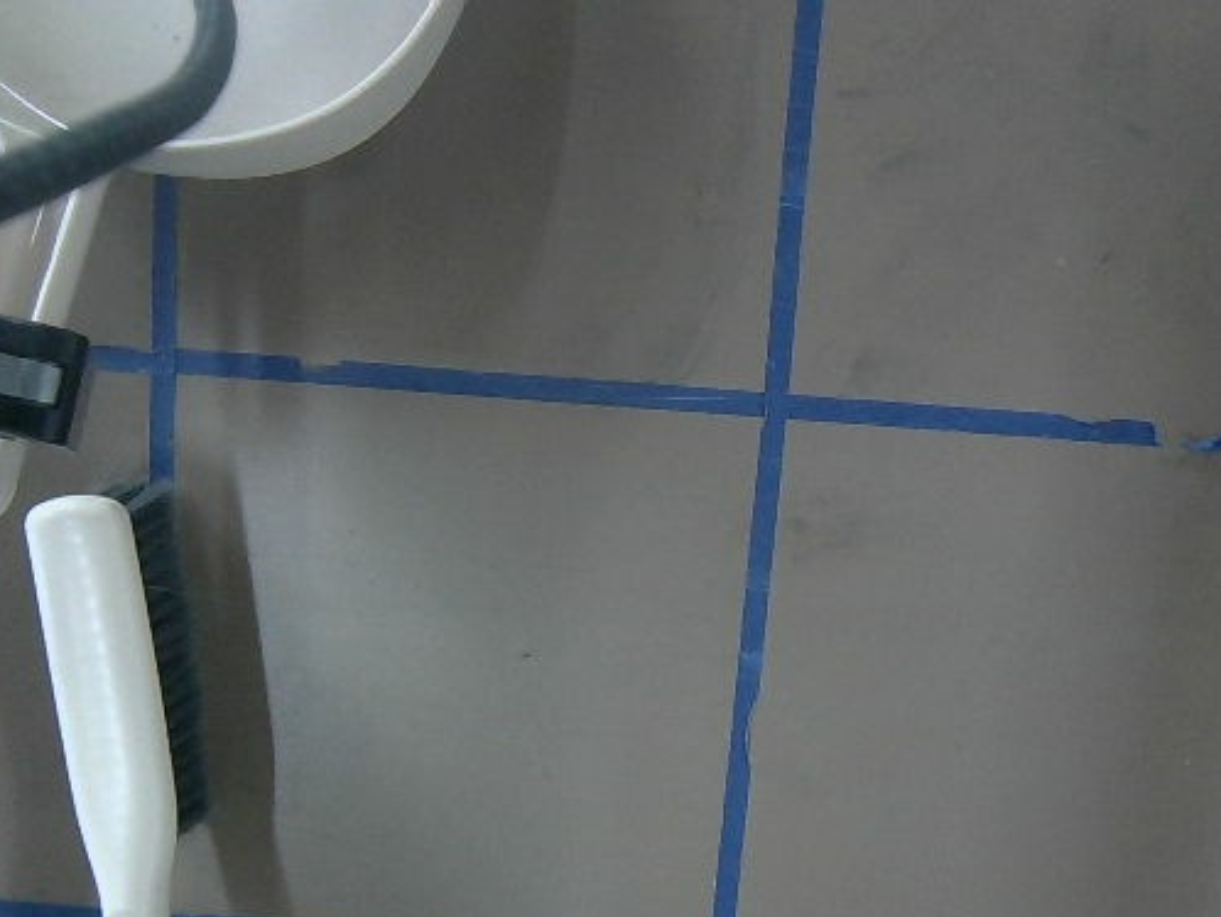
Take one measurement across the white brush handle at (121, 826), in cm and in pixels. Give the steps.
Real size ≈ 3.4 cm
Opposite edges: (82, 832), (175, 820)
Size in pixels = √((175 - 82)² + (832 - 820)²) = 94 px
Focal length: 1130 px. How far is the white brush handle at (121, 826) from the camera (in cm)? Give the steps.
Distance = focal length × real size / size in pixels = 1130 × 3.4 / 94 = 40.9 cm
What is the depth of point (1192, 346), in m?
0.448
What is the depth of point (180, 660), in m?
0.460
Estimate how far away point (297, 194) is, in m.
0.441
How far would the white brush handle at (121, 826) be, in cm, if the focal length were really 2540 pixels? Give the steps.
Distance = focal length × real size / size in pixels = 2540 × 3.4 / 94 = 91.9 cm
